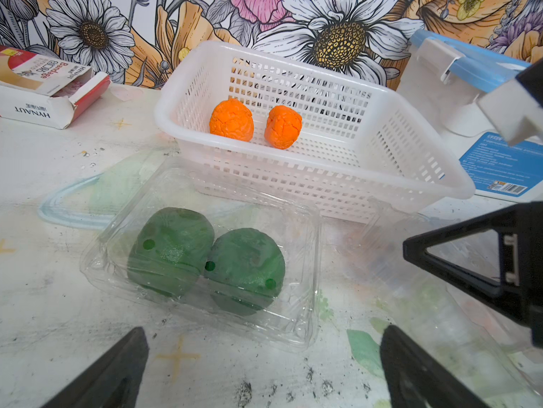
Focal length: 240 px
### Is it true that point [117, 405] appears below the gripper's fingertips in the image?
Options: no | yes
yes

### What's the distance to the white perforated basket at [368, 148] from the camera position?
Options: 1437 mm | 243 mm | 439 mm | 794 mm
439 mm

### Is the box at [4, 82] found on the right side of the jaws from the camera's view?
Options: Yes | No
No

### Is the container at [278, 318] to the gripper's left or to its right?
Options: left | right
right

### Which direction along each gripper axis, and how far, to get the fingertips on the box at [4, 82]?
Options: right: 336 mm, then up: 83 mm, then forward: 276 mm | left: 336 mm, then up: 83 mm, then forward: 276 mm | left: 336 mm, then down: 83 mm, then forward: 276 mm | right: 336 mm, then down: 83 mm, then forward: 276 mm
left: 336 mm, then up: 83 mm, then forward: 276 mm

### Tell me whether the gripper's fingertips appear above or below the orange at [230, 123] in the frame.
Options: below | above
below

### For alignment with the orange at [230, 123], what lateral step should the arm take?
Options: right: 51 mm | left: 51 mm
left: 51 mm

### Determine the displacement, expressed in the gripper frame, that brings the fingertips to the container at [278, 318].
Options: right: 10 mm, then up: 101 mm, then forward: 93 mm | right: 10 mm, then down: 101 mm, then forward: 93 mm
right: 10 mm, then down: 101 mm, then forward: 93 mm

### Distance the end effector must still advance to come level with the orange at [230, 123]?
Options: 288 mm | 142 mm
288 mm

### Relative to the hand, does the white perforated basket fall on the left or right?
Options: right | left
right

